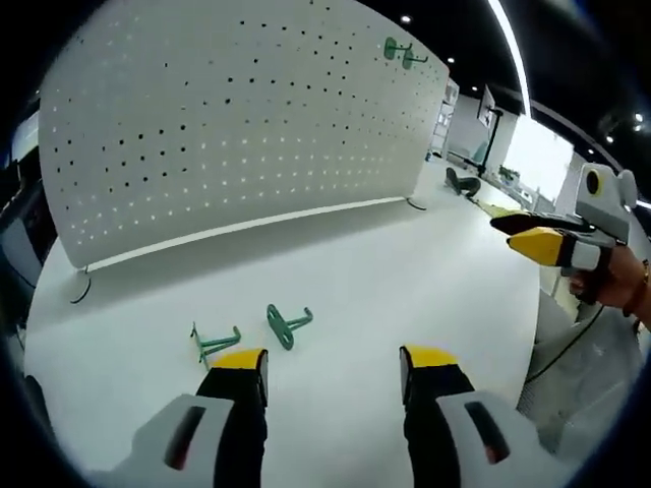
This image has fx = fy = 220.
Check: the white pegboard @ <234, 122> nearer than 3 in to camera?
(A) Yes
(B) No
B

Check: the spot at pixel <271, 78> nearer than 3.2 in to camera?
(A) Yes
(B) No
B

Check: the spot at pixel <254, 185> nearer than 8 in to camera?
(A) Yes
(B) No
B

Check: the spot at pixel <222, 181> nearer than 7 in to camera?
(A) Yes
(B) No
B

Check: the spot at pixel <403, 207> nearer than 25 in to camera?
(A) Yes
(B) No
A

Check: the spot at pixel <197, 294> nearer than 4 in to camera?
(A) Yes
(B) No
B

